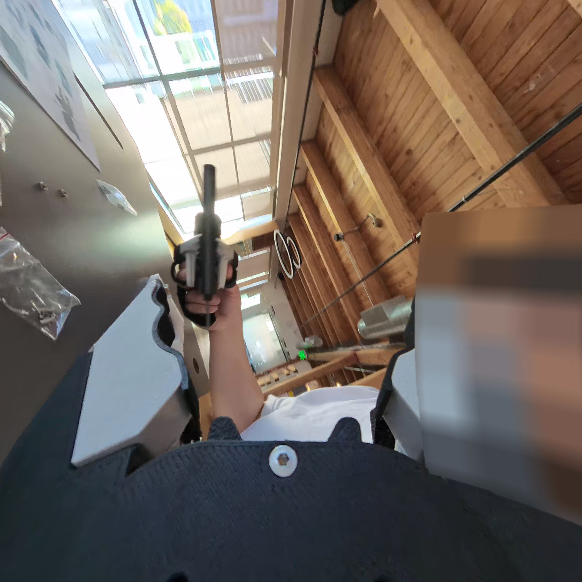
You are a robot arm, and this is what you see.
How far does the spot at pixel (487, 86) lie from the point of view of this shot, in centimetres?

around 184.8cm

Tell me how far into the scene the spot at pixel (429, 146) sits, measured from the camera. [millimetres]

around 2475mm

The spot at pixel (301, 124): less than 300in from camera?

yep

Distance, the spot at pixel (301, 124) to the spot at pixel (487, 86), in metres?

around 2.919m

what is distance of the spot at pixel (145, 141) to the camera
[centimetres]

around 381.0cm

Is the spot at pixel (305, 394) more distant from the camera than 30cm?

yep

